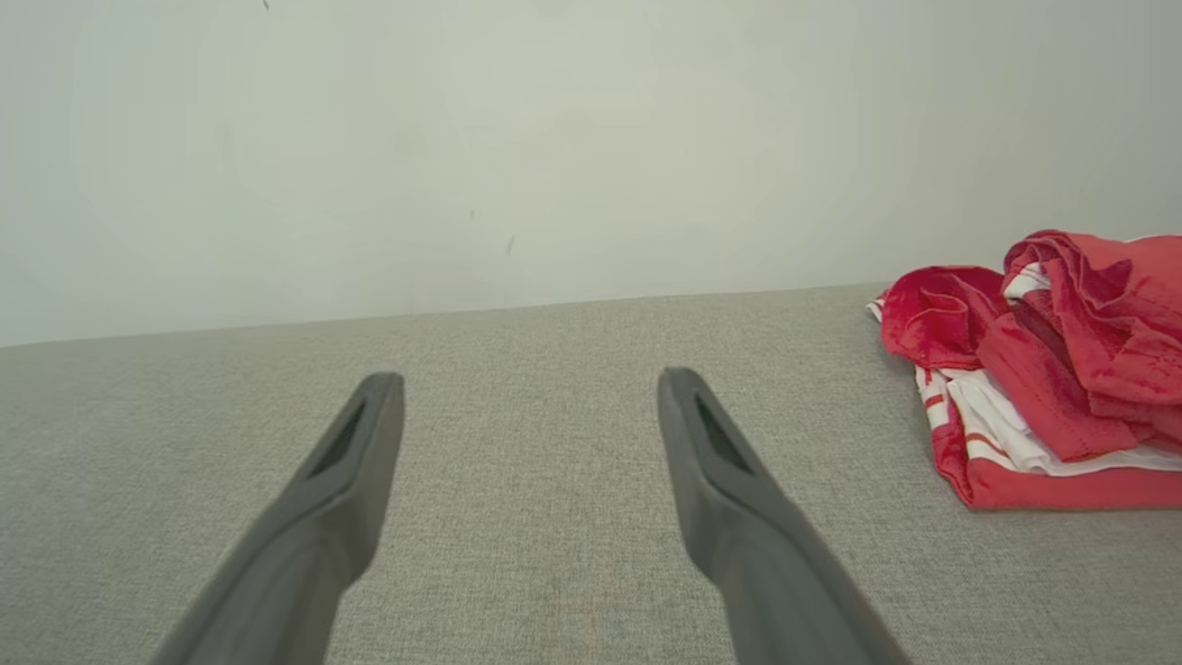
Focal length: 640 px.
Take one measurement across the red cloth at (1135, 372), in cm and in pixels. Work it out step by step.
Real size ≈ 10.7 cm
Edges: (1135, 242), (1135, 507)
Size in the image = 507 - 242 = 265 px
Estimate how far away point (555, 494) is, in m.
0.284
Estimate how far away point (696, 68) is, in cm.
54.9
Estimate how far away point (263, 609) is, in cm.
6.6
